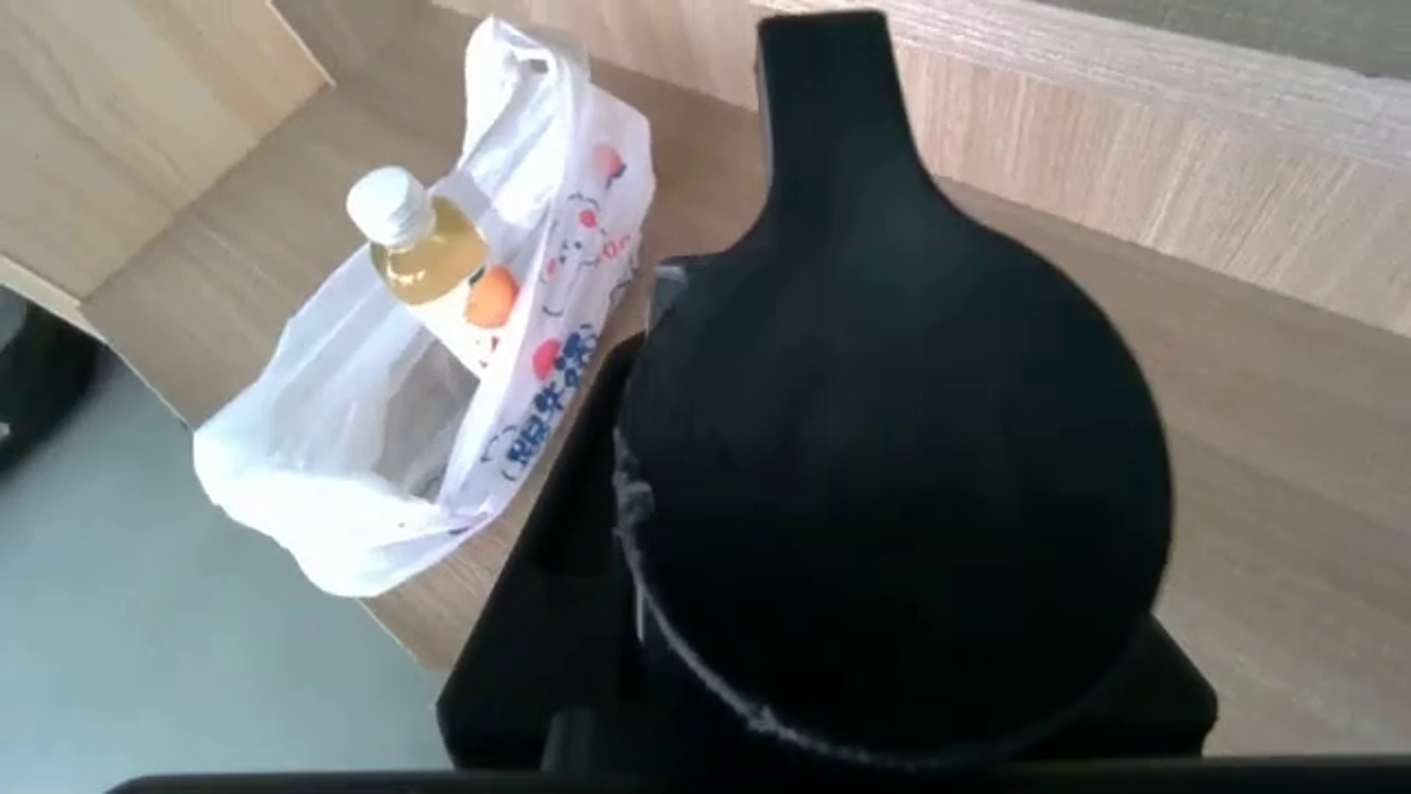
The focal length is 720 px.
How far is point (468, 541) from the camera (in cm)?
44.9
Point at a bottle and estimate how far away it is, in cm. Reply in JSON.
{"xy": [457, 290], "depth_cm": 40.5}
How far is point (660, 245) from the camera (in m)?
0.541
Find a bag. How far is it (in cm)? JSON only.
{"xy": [364, 455], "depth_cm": 47.1}
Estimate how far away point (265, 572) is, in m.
1.325
